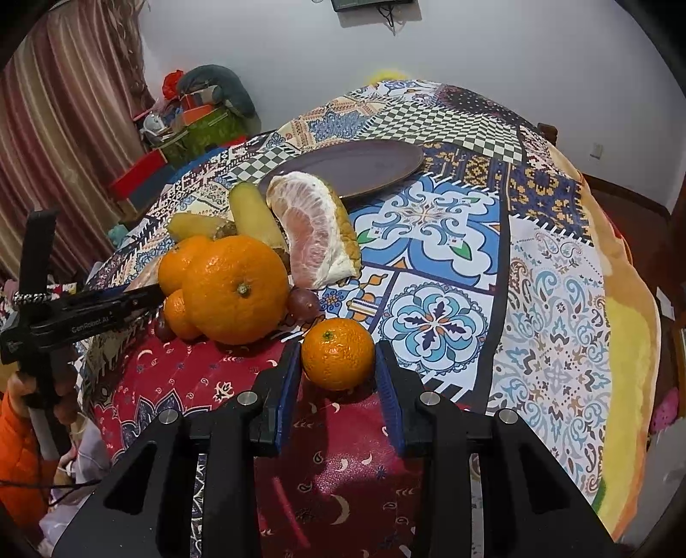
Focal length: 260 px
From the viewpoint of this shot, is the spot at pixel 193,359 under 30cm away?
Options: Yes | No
Yes
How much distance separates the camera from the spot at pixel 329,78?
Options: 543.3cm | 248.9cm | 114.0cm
114.0cm
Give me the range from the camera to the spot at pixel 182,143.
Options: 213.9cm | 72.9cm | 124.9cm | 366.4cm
124.9cm
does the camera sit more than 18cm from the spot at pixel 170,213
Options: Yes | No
Yes
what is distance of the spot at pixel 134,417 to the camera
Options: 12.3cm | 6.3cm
12.3cm
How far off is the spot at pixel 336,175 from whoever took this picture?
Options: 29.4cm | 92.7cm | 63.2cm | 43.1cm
29.4cm
